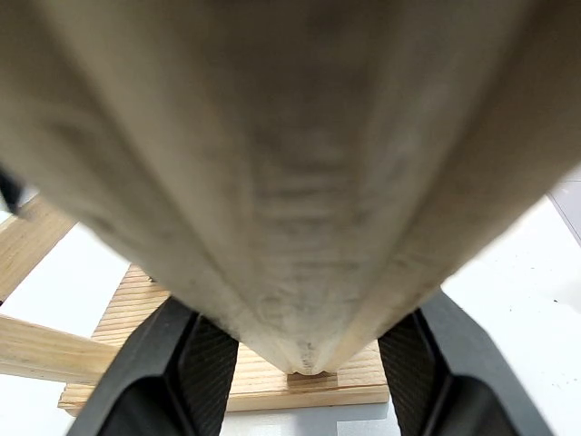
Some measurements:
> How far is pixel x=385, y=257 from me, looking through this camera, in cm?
5.2 cm
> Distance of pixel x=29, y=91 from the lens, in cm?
3.3 cm
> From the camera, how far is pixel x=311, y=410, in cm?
18.1 cm
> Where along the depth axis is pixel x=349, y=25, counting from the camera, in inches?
1.1 in
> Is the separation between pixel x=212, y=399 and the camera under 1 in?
Nope
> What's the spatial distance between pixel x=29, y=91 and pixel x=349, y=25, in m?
0.039 m
